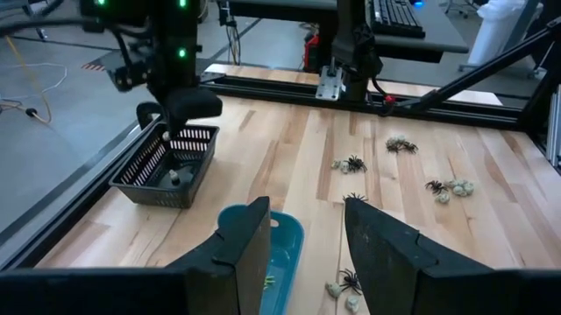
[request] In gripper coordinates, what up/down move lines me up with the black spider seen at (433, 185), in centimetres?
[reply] For the arm to point straight at the black spider seen at (433, 185), its up/down shift in the gripper's frame is 13.8 cm down.
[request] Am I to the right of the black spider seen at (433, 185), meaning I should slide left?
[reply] no
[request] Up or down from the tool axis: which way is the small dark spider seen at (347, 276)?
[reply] In the gripper frame, pointing straight at the small dark spider seen at (347, 276) requires the gripper to move down.
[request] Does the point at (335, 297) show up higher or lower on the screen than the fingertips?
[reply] The point at (335, 297) is lower in the photo.
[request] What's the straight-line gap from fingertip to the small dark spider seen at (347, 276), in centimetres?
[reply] The small dark spider seen at (347, 276) is 26.1 cm away.
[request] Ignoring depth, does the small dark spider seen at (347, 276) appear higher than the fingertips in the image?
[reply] No.
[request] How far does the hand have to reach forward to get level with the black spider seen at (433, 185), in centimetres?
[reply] Looks like 31.8 cm.
